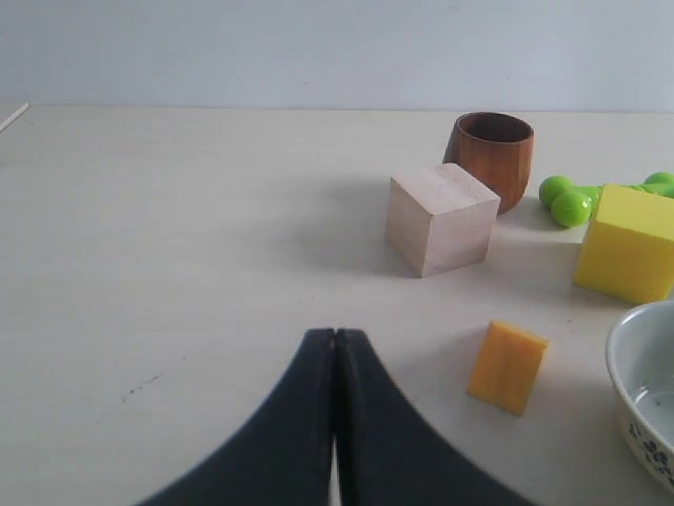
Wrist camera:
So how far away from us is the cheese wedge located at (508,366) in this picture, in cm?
30.0 cm
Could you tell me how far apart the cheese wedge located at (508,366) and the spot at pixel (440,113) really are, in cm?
44.0 cm
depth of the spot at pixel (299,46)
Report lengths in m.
0.638 m
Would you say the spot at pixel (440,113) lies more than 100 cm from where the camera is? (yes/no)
no
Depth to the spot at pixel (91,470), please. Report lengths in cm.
27.9 cm
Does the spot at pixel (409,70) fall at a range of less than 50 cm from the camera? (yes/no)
no
